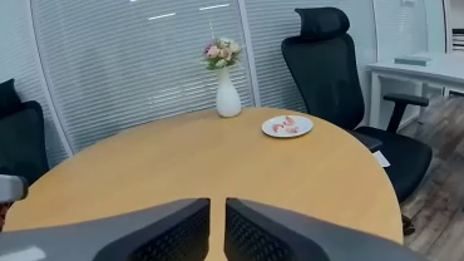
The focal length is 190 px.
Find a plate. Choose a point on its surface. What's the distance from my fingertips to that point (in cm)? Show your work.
Where the fingertips would meet: pixel (207, 195), depth ≈ 10.7 cm
Plate: pixel (289, 127), depth ≈ 56.7 cm
Ahead = object depth - fingertip depth = 56.7 - 10.7 = 46.0 cm
Right of the fingertips ≈ 22.6 cm
Down from the fingertips ≈ 1.2 cm
Straight-line distance = √(ahead² + right² + down²) = √(46.0² + 22.6² + 1.2²) = 51.3 cm
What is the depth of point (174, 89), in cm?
97.6
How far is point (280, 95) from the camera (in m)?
1.100
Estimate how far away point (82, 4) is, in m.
0.777
